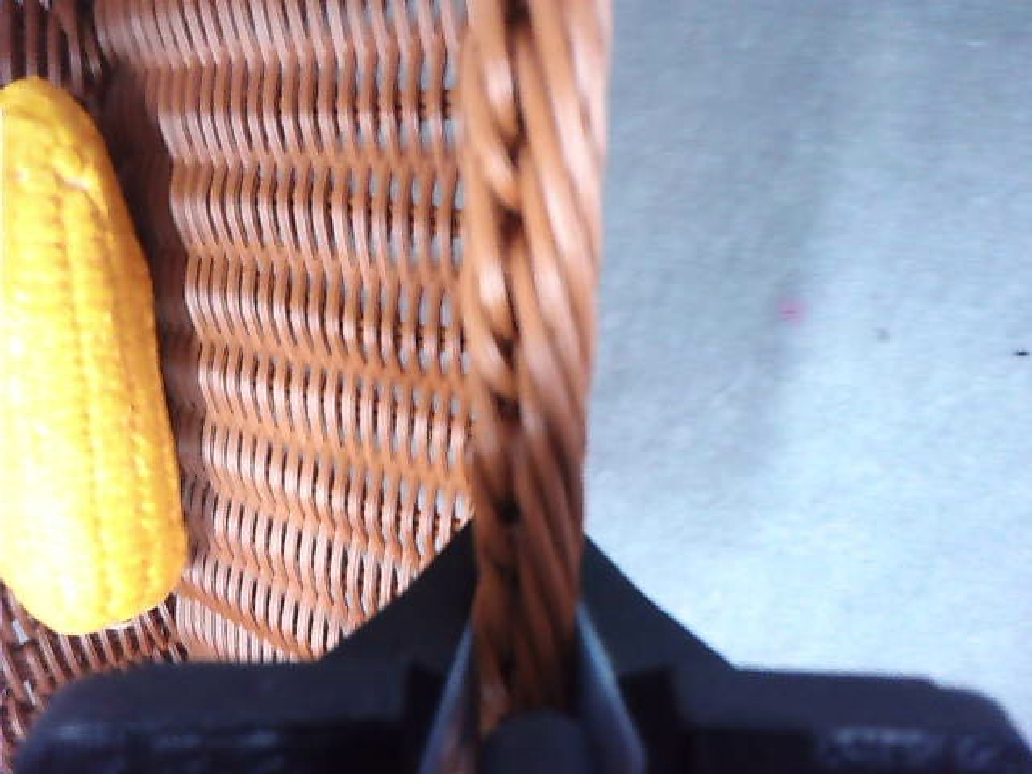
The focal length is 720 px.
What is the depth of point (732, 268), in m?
0.295
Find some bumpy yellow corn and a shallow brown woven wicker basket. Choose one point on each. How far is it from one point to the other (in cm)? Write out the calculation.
Bumpy yellow corn: pixel (91, 516), depth ≈ 19.4 cm
Shallow brown woven wicker basket: pixel (345, 307), depth ≈ 18.0 cm
Offset in the image plane ≈ 9.0 cm
Depth offset = 19.4 - 18.0 = 1.4 cm
Distance = √(offset in the image plane² + depth offset²) = √(9.0² + 1.4²) = 9.1 cm
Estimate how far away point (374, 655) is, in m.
0.080
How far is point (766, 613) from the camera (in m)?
0.315
